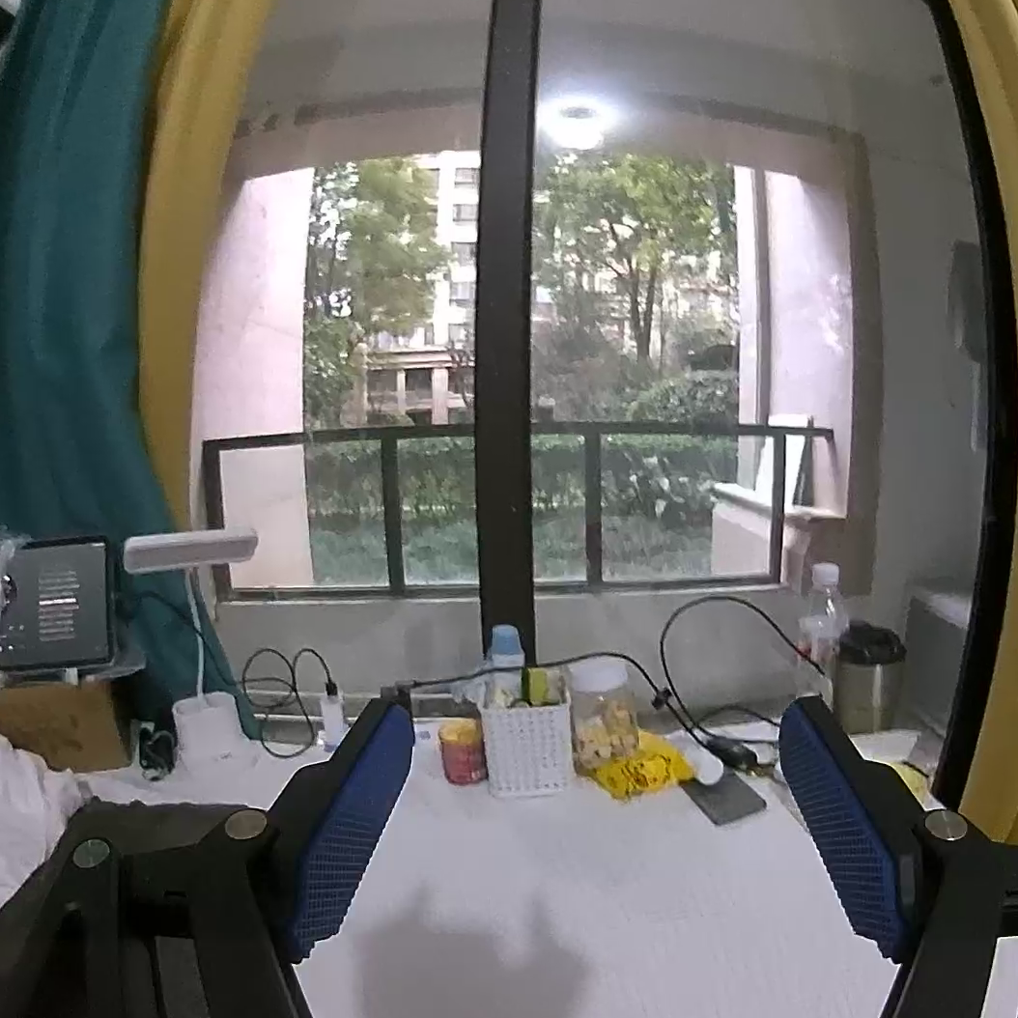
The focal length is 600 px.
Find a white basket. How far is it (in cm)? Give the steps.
Pixel: (524, 742)
Endpoints: (485, 753), (571, 747)
Apparent span = sqrt((571 - 485)^2 + (753 - 747)^2) = 86 px
Physical span: about 9.4 cm
Depth = focal length * physical span / apparent span = 600 * 9.4 / 86 = 65.6 cm
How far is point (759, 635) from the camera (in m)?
0.834
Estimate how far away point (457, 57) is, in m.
0.639
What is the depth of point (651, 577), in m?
0.791
